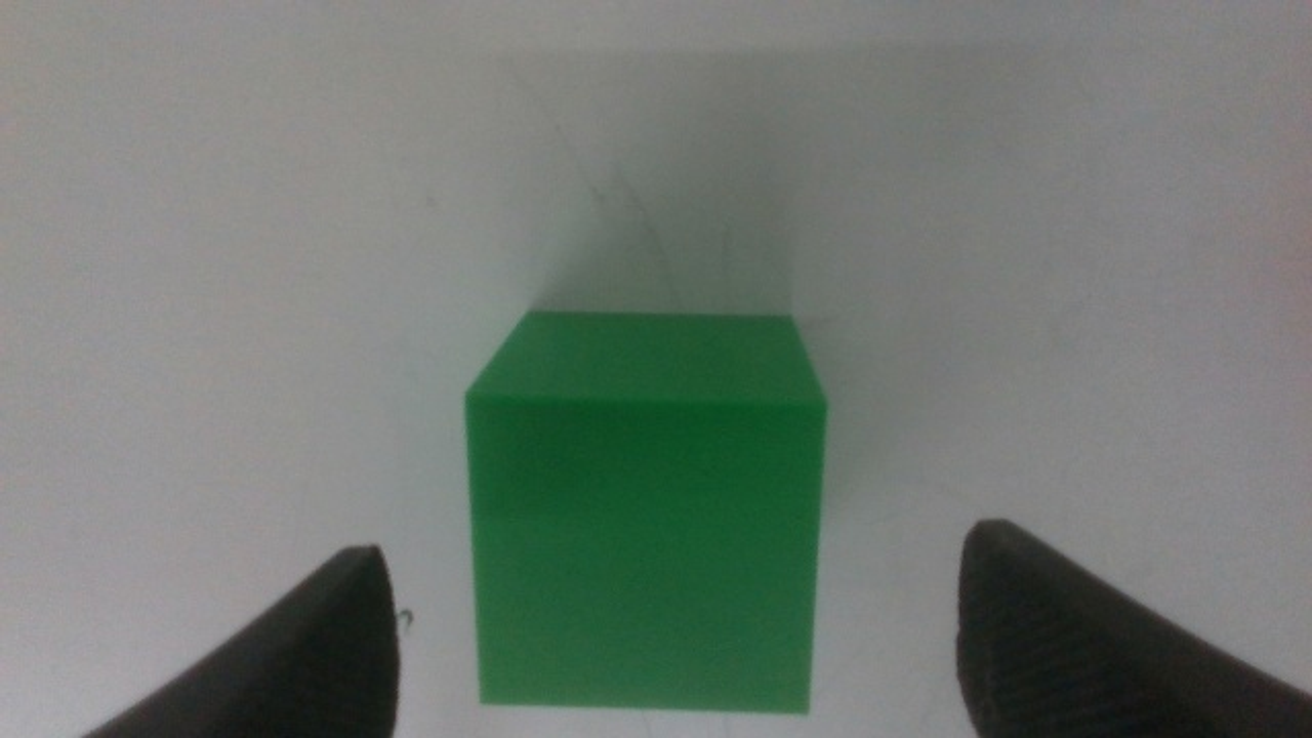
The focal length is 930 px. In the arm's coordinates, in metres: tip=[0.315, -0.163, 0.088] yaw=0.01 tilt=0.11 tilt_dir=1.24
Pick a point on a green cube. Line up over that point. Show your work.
Green cube: pixel (646, 509)
Where the gripper would land: (682, 580)
Error right in the picture ≈ -0.004 m
Error up in the picture ≈ 0.011 m
Picture right, in the arm's axes = (cos(yaw), sin(yaw)) = (cos(0.01), sin(0.01)) = (1.000, 0.010)
Picture up, in the arm's axes = (-sin(yaw), cos(yaw)) = (-0.010, 1.000)
Move = error right × picture right + error up × picture up = -0.004 × (1.000, 0.010) + 0.011 × (-0.010, 1.000) = (-0.004, 0.011) m
Target = tip + move = (0.315, -0.163) + (-0.004, 0.011) = (0.311, -0.152) m
Length of the move = √((-0.004)² + 0.011²) = 0.012 m
Lined up to begin with (within 0.02 m)? 0.012 < 0.02, so yes
